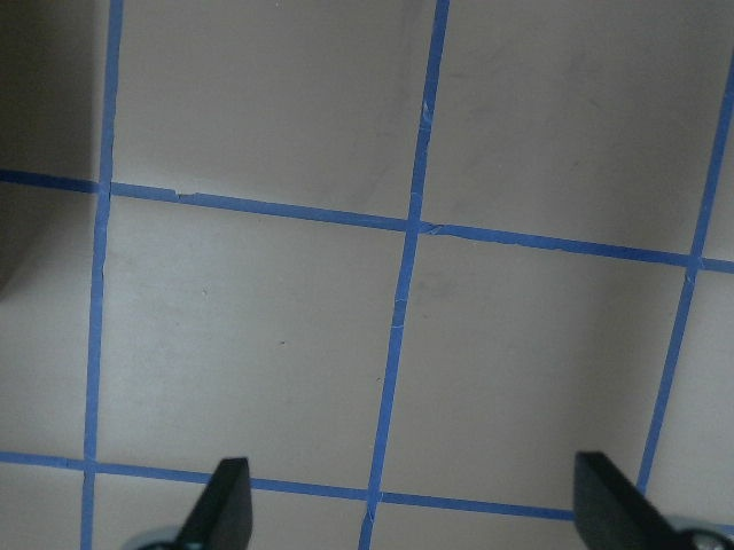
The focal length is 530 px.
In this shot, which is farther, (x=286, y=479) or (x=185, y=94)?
(x=286, y=479)

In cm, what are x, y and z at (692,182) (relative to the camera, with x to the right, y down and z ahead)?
(26.5, -7.6, 43.7)

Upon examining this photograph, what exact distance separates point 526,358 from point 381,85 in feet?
0.842

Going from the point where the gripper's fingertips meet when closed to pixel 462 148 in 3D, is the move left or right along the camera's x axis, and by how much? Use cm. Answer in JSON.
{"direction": "right", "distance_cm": 6.3}

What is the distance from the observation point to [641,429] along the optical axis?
47.2 cm

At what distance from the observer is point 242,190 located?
0.428 meters

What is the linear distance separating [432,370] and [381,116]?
0.216 meters

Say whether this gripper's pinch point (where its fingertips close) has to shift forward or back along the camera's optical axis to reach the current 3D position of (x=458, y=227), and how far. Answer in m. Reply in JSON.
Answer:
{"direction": "forward", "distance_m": 0.278}

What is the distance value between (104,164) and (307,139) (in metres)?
0.162

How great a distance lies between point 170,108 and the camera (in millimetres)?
415

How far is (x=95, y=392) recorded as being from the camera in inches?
17.81

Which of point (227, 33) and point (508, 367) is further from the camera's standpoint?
point (508, 367)

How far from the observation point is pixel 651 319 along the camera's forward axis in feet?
1.495

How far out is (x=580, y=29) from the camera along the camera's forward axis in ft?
1.360

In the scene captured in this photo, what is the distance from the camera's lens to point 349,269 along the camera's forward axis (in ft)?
1.448

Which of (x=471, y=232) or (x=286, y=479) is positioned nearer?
(x=471, y=232)

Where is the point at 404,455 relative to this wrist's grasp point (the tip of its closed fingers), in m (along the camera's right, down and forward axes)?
(0.019, 0.101, 0.310)

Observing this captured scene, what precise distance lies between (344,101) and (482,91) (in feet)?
0.356

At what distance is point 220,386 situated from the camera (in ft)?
1.492

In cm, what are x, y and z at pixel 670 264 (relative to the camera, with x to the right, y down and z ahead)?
(25.3, -0.9, 44.8)

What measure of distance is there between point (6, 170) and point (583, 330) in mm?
488

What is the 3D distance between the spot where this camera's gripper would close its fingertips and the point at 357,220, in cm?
29.4

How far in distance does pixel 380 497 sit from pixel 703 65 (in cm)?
45.0

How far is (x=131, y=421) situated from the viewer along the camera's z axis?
1.501 feet

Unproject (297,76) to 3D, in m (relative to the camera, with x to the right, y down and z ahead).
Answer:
(-0.056, -0.155, 0.414)
